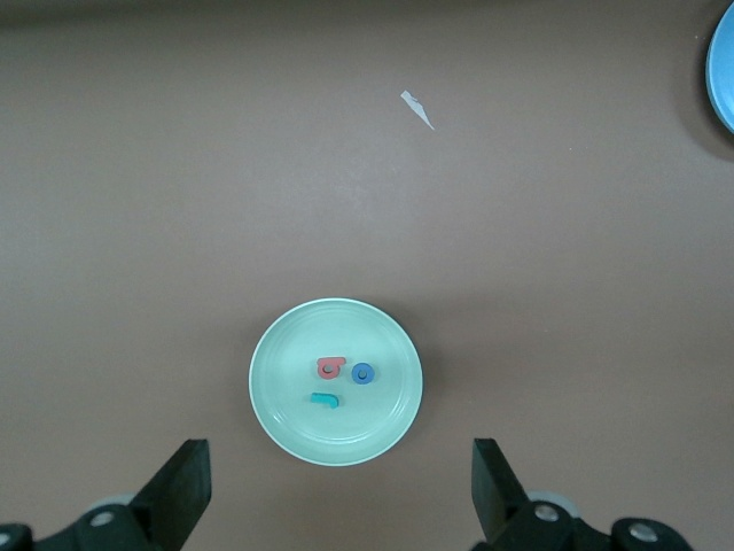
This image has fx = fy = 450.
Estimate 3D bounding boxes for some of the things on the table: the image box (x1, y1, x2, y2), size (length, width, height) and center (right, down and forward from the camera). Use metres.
mint green plate: [249, 298, 422, 466]; [0.193, 0.190, 0.023]; [-0.036, 0.123, 0.520] m

